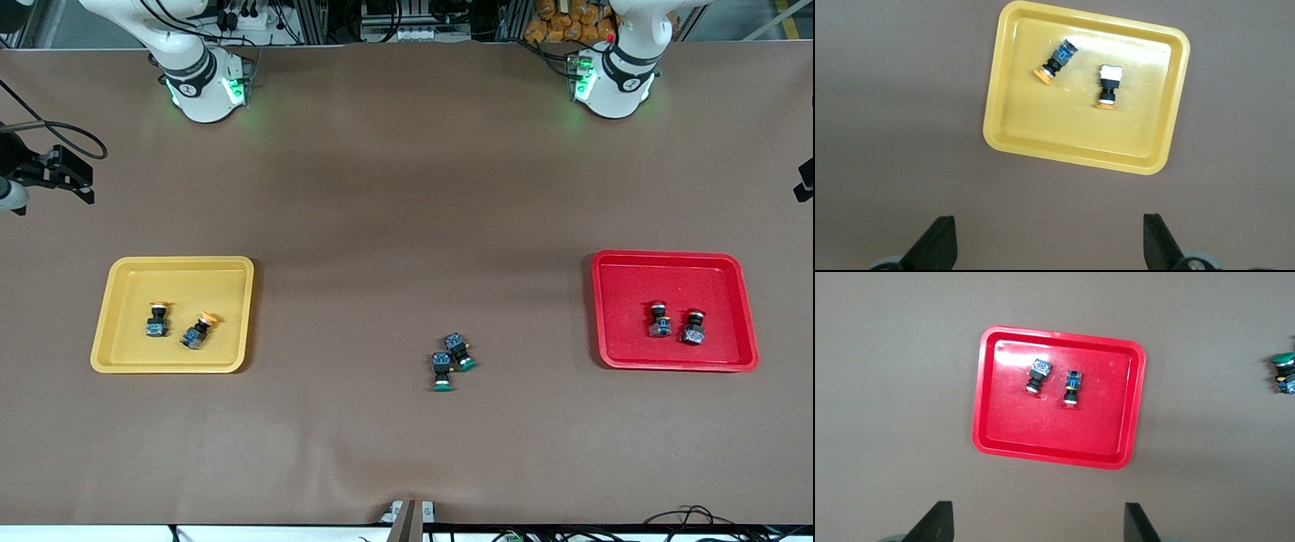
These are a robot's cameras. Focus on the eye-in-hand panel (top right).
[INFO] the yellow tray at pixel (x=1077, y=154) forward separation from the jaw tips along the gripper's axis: 41.0 centimetres
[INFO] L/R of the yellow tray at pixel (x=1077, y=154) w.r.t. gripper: Right
